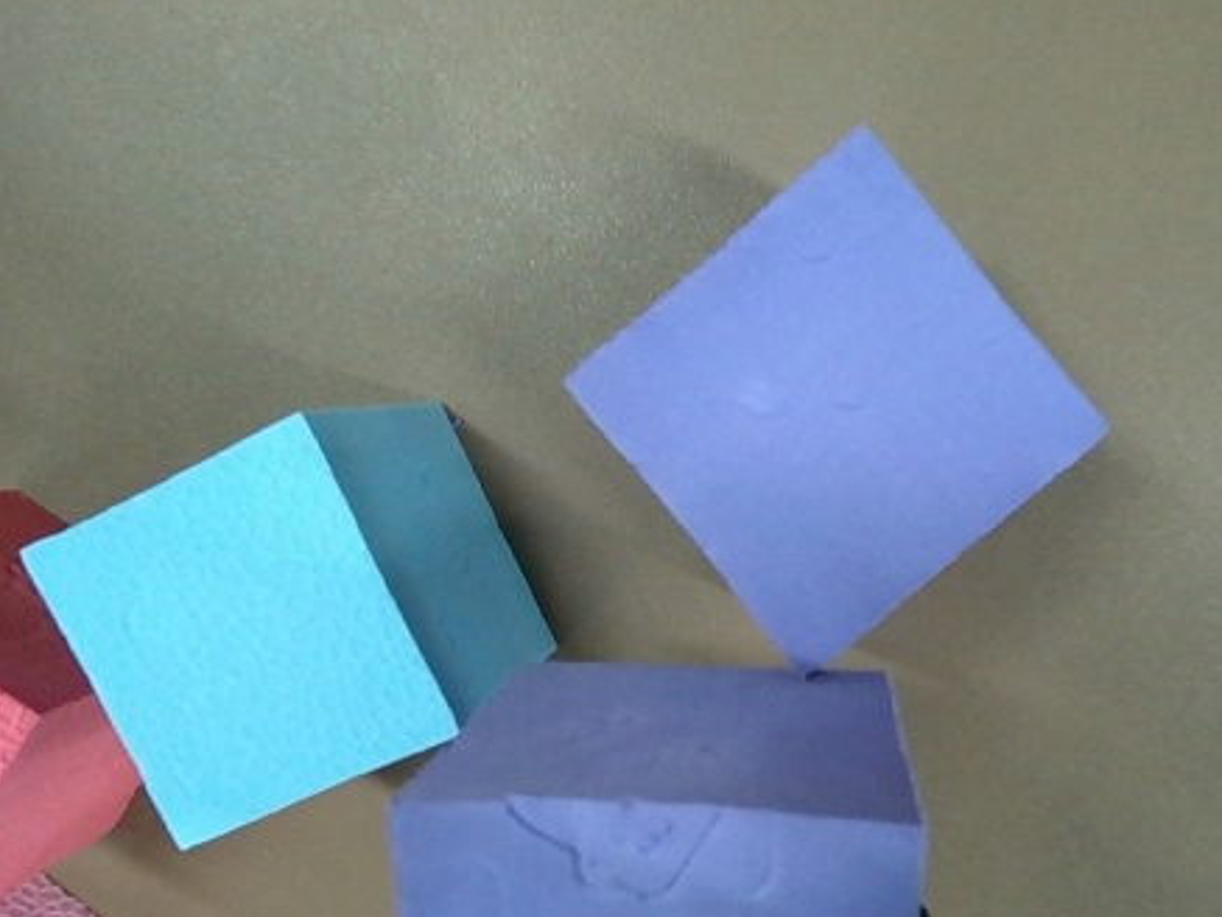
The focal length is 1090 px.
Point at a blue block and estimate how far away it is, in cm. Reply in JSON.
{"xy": [286, 616], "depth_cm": 18.2}
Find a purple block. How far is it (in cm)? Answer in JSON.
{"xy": [661, 865], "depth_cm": 11.9}
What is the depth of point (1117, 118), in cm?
21.3
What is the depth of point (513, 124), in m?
0.22
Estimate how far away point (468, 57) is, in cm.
22.0
